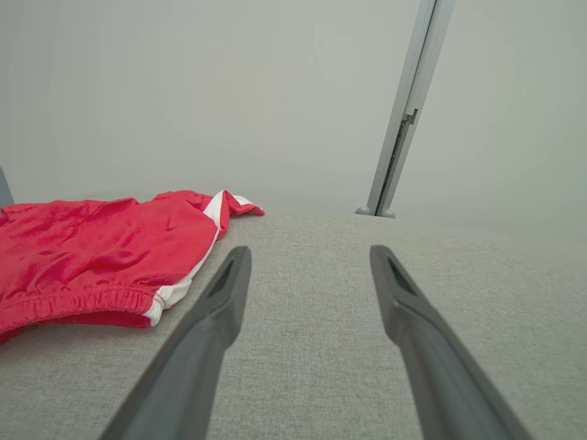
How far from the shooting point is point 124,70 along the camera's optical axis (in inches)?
26.93

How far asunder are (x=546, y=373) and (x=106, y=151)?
35.82 inches

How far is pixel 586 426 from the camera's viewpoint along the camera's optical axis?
0.591 feet

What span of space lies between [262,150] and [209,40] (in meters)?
0.252

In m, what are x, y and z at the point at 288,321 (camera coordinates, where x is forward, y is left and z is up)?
(0.243, 0.004, -0.083)

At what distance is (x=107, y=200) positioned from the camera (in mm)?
433

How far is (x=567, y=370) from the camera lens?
219 millimetres

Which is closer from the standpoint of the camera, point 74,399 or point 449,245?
point 74,399

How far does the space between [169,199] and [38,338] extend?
0.204 m

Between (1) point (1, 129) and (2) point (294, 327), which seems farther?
(1) point (1, 129)

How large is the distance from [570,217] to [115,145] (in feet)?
4.164

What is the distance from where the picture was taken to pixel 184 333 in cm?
7.2

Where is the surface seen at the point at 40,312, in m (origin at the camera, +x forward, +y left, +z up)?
(0.185, 0.153, -0.056)

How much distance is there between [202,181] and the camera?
0.796m

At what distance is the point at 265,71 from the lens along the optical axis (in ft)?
2.217

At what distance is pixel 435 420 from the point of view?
5.5cm

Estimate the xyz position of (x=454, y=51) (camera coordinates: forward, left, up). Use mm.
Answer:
(646, -355, 375)

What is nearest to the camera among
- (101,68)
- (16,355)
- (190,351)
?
(190,351)

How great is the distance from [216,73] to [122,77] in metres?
0.208

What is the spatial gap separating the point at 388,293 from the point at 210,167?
2.464 feet

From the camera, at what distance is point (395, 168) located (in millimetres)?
773

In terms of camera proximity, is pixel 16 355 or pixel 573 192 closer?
pixel 16 355

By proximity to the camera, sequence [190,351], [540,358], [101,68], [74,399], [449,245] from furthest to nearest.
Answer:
[101,68], [449,245], [540,358], [74,399], [190,351]
